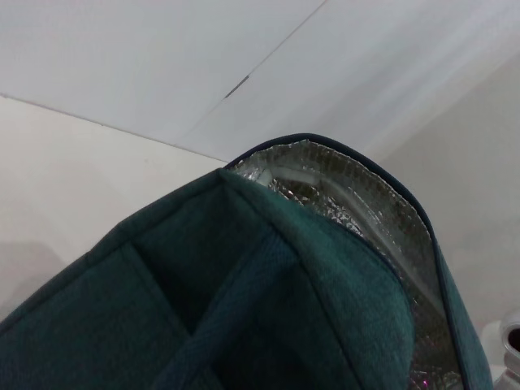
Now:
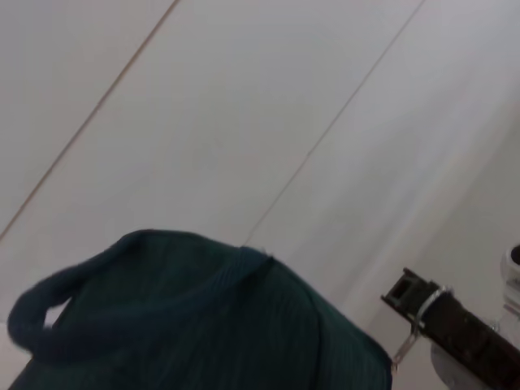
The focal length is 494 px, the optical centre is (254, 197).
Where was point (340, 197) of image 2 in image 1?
[391, 24]
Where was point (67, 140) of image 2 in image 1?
out of view
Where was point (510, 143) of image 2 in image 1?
out of view
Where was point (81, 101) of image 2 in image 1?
out of view
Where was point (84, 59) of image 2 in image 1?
out of view
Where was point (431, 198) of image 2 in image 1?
[481, 51]
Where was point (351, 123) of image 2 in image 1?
out of view
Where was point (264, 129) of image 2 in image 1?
out of view
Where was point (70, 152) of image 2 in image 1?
out of view
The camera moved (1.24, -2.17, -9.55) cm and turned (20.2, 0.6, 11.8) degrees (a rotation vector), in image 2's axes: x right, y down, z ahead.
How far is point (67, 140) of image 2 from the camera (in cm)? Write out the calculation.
In image 1: out of view, so can't triangulate
Estimated depth ≈ 43.3 cm
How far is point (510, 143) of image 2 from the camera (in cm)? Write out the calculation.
In image 1: out of view, so can't triangulate
Estimated depth ≈ 178.7 cm
